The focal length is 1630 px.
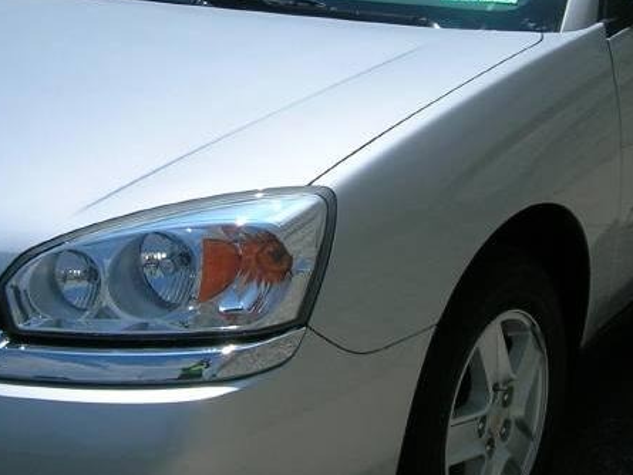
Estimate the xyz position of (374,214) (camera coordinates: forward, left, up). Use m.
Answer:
(2.91, -0.10, 0.04)

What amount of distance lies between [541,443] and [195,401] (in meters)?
1.12

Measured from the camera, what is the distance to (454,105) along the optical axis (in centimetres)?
319

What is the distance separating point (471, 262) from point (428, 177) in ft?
0.75

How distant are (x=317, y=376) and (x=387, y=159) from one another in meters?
0.44

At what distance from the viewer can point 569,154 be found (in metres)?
3.49

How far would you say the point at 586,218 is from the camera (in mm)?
3600

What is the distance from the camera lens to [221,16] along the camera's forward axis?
3.78m

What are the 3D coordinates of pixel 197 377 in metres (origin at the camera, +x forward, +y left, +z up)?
(2.71, 0.20, -0.23)

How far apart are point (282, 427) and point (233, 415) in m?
0.11

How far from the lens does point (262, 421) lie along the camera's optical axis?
8.96 ft

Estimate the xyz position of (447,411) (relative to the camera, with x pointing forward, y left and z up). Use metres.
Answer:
(3.12, -0.25, -0.33)

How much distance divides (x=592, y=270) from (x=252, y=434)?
4.03 feet

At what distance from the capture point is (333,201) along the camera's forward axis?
286 centimetres

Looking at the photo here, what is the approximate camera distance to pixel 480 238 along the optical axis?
3161 mm

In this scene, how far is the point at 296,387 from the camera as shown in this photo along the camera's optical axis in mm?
2772

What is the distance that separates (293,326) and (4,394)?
0.50m

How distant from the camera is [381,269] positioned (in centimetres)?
291
